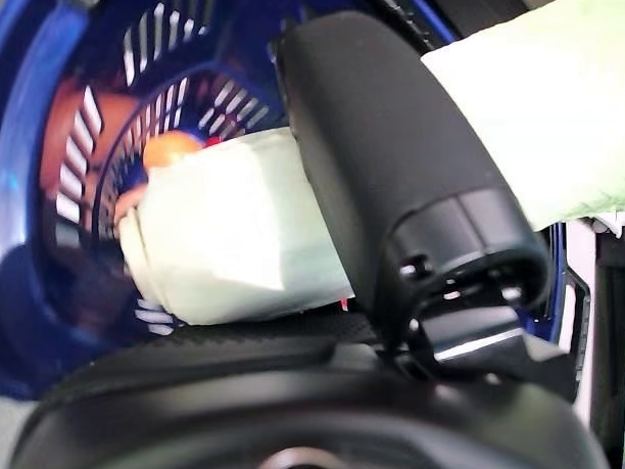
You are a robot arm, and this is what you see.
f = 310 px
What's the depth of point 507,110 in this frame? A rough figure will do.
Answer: Its depth is about 0.10 meters.
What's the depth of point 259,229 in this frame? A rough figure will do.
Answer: Its depth is about 0.09 meters.
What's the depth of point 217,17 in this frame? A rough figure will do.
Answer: Its depth is about 0.22 meters.
